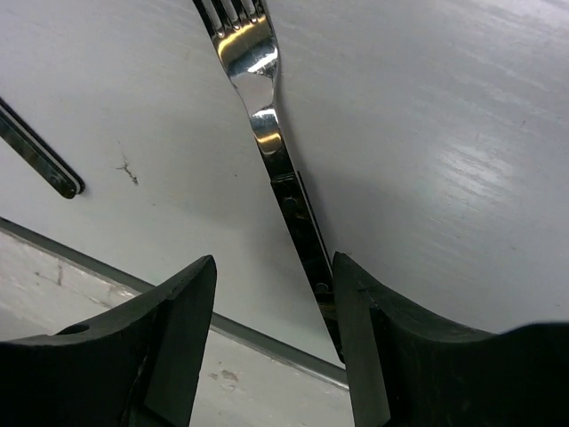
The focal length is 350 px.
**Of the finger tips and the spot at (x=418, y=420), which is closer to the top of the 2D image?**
the finger tips

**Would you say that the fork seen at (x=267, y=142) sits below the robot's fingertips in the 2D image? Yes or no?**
no

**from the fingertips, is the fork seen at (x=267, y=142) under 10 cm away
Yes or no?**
yes

